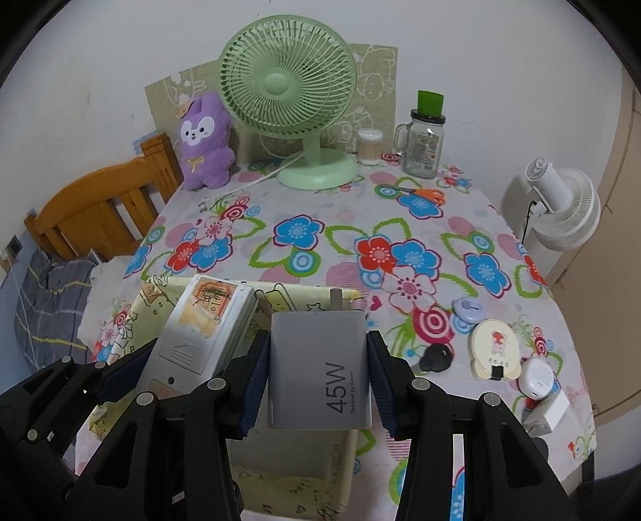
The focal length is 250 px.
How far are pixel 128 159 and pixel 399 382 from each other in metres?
0.803

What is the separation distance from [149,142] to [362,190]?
1.733 feet

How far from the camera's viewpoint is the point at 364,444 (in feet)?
0.603

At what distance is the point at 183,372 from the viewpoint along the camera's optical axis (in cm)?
10.9

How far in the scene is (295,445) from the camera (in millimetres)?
181

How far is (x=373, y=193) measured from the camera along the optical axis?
1.423 feet

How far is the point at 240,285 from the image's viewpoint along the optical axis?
0.476 feet

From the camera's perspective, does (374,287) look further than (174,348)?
Yes

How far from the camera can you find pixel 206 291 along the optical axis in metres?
0.141

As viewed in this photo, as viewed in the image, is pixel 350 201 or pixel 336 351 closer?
pixel 336 351

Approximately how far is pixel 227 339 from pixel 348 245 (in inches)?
10.03

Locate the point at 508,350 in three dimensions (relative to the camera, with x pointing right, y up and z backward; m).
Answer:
(0.221, -0.088, -0.213)

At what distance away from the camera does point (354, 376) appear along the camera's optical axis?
0.329 ft

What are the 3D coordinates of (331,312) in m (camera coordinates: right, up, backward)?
(0.006, -0.018, -0.117)

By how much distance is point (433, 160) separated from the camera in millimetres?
428

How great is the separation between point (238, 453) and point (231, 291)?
0.159m

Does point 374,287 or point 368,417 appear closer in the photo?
point 368,417
